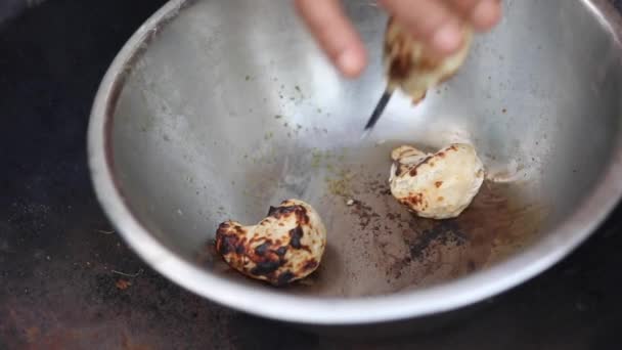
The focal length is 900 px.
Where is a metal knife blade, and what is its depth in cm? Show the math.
Position in the image: (378, 112)
Endpoints: (361, 138), (390, 90)
Span in the image = √((390 - 361)² + (138 - 90)²) = 56 px
Physical span ≈ 2.6 cm
Distance from the camera = focal length · physical span / span in the image = 900 · 2.6 / 56 = 41.8 cm
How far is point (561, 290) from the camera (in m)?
0.45
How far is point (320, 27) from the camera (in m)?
0.36
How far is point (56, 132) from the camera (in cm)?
53.4
